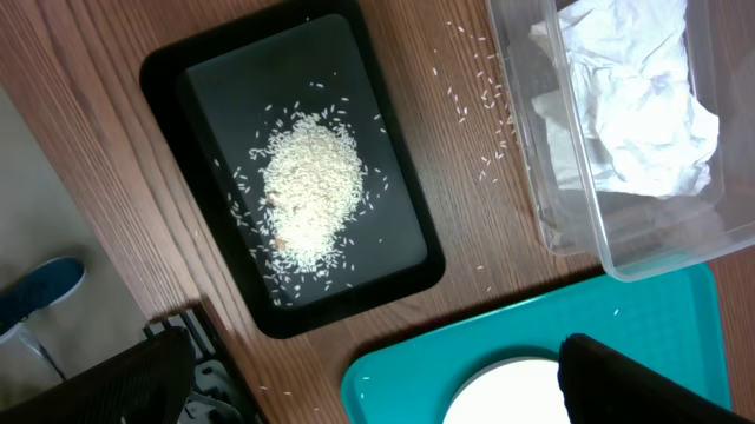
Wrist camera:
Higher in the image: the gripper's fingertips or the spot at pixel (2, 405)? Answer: the gripper's fingertips
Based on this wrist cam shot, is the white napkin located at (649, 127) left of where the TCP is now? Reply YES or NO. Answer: NO
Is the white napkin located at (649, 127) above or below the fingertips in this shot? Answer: above
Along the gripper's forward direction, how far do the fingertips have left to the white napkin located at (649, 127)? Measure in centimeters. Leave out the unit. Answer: 25.7
